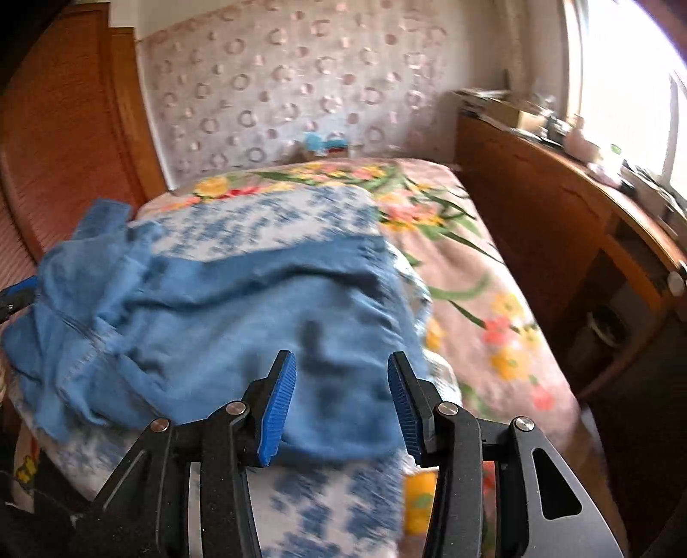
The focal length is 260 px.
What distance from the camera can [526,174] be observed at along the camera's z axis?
102.8 cm

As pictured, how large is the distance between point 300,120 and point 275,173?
76.2 cm

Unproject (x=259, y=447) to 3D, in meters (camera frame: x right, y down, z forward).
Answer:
(-0.023, 0.042, 0.063)

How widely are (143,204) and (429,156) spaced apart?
1958mm

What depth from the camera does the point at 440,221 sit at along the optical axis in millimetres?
832

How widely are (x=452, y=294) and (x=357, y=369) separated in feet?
1.639

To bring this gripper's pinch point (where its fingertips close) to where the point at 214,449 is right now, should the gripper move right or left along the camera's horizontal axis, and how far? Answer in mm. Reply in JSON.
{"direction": "left", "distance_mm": 36}

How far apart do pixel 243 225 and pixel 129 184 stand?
1.213 metres

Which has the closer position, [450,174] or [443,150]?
[450,174]

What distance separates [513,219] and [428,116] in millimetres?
1008

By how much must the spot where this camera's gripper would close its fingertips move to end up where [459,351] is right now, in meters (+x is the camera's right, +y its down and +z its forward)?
(0.229, 0.077, 0.365)

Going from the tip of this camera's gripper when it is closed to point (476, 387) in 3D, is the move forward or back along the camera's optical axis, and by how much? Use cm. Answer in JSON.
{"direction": "forward", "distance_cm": 30.7}

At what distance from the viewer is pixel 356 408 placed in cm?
15.3

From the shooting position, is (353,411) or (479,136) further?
(479,136)

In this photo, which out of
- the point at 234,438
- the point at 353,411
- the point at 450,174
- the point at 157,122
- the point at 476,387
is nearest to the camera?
the point at 234,438

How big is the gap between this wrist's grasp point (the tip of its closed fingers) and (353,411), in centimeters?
4.1

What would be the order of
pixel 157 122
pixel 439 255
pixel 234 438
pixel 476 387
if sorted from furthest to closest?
pixel 157 122
pixel 439 255
pixel 476 387
pixel 234 438

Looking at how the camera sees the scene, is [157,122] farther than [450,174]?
Yes

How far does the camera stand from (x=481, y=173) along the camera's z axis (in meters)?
1.454

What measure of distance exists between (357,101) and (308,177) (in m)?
0.930

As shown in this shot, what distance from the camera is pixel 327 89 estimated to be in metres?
1.500

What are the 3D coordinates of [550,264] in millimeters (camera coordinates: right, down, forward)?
(936, -137, 954)

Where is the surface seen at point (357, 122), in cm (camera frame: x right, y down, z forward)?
(10.2, -125.0, 167.4)

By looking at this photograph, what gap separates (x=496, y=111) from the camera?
1146 millimetres

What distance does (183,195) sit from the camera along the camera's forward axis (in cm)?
114.1

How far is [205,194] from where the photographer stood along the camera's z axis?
1140 millimetres

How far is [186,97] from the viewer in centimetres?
139.4
